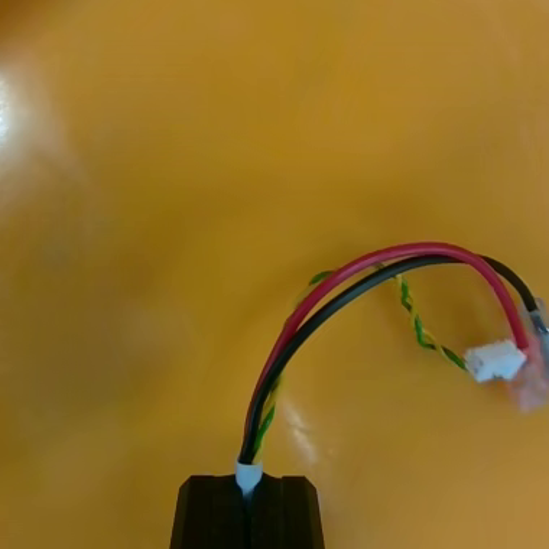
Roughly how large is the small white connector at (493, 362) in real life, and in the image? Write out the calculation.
Actual size ≈ 1.2 cm
Endpoints: (467, 368), (525, 356)
Size in pixels = √((525 - 467)² + (368 - 356)²) = 59 px
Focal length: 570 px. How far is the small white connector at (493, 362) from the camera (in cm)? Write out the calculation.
Distance from the camera = focal length · actual size / size in pixels = 570 · 1.2 / 59 = 11.6 cm
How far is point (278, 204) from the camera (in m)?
0.11
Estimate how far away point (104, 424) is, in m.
0.13
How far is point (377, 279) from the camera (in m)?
0.11
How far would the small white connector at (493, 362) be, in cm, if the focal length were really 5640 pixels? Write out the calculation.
Distance from the camera = focal length · actual size / size in pixels = 5640 · 1.2 / 59 = 114.7 cm
